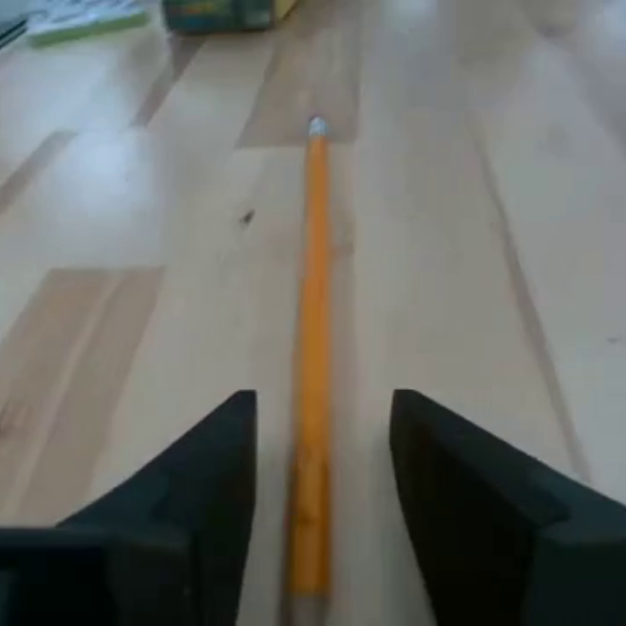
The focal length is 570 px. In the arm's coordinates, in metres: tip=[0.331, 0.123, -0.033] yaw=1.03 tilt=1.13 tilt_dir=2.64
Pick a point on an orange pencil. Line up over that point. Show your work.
Orange pencil: at (310, 522)
Going straight down, the gripper lands at: (323, 419)
Offset right in the image: about -0.003 m
Offset up in the image: about -0.022 m
Image right, in the arm's axes = (cos(yaw), sin(yaw)) = (cos(1.03), sin(1.03)) = (0.515, 0.857)
Image up, in the arm's axes = (-sin(yaw), cos(yaw)) = (-0.857, 0.515)
Move = offset right * image right + offset up * image up = -0.003 * (0.515, 0.857) + (-0.022) * (-0.857, 0.515) = (0.017, -0.014) m
Goal = tip + move = (0.331, 0.123) + (0.017, -0.014) = (0.348, 0.109) m
Distance to move = sqrt(0.017^2 + (-0.014)^2) = 0.022 m
Lined up already (within 0.02 m)? 0.022 >= 0.02, so no
